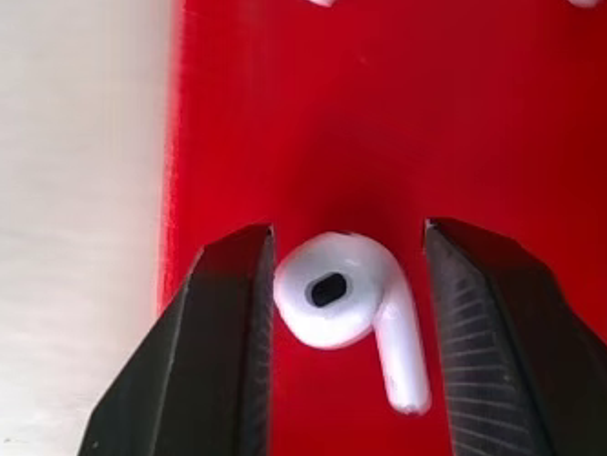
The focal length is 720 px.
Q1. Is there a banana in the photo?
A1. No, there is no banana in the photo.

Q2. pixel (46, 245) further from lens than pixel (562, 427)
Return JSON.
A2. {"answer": true}

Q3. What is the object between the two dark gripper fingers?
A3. A white earbud

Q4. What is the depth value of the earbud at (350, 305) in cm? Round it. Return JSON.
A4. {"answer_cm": 10}

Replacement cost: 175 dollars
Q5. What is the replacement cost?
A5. 175 dollars

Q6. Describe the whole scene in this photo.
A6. A white earbud with a dark oval opening lies on a red surface, between two black gripper fingers. A pale surface runs down the left side, and small bits of white objects show at the top edge.

